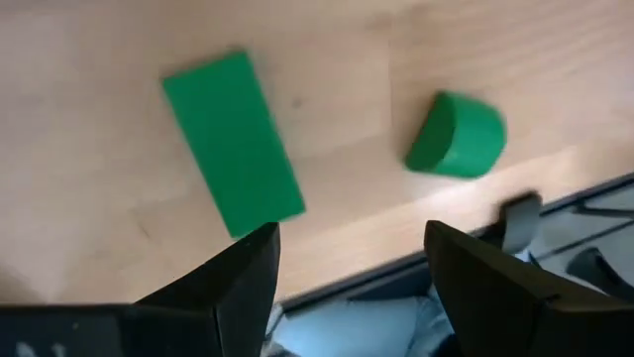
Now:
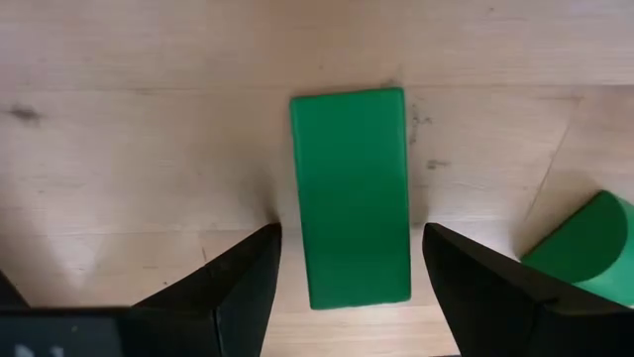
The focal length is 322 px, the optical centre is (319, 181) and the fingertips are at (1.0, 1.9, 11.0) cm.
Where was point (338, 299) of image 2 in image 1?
[249, 222]
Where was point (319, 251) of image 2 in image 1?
[221, 192]
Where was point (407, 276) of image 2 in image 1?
[297, 192]
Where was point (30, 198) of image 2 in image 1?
out of view
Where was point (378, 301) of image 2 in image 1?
[280, 217]
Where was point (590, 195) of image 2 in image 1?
[433, 96]
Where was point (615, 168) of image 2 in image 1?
[443, 72]
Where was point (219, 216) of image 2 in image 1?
[140, 194]
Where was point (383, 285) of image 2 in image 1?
[281, 204]
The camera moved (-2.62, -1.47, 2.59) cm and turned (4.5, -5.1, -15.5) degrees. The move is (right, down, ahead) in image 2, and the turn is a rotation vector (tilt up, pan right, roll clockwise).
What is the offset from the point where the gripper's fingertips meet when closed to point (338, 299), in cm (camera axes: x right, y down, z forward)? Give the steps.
Match in image 1: (249, 222)
Lens distortion: small
Without the rotation = (249, 222) rotated by (-4.5, 5.1, 15.5) degrees = (266, 230)
Shift in x = 266 - 338 = -72 px
Pixels from centre = 266 - 319 = -53 px
Depth = (focal length * move right - pixels from centre * move ahead) / shift = (322 * (-2.62) - (-53) * 2.59) / (-72) = (-843.64 - (-137.27)) / (-72) = -706.37 / (-72) = 9.8 cm
Right of the camera = (x - centre x) * depth / focal length = (338 - 319) * 9.8 / 322 = 0.6 cm
Down from the camera = (y - centre y) * depth / focal length = (299 - 181) * 9.8 / 322 = 3.6 cm
Offset = (right, down, depth) - fingertips = (0.6, 3.6, 9.8) - (1.0, 1.9, 11.0) = (-0.4, 1.7, -1.2) cm
Would closing now pinch that exact spot? maybe
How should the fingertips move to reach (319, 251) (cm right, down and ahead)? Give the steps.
Match in image 1: (221, 192)
Lens distortion: small
Without the rotation = (221, 192) rotated by (-4.5, 5.1, 15.5) degrees = (248, 194)
Shift in x = 248 - 319 = -71 px
Pixels from centre = 248 - 319 = -71 px
Depth = (focal length * move right - pixels from centre * move ahead) / shift = (322 * (-2.62) - (-71) * 2.59) / (-71) = (-843.64 - (-183.89)) / (-71) = -659.75 / (-71) = 9.3 cm
Right of the camera = (x - centre x) * depth / focal length = (319 - 319) * 9.3 / 322 = 0.0 cm
Down from the camera = (y - centre y) * depth / focal length = (251 - 181) * 9.3 / 322 = 2.0 cm
Offset = (right, down, depth) - fingertips = (0.0, 2.0, 9.3) - (1.0, 1.9, 11.0) = (-1.0, 0.1, -1.7) cm
Would closing now pinch that exact spot? yes
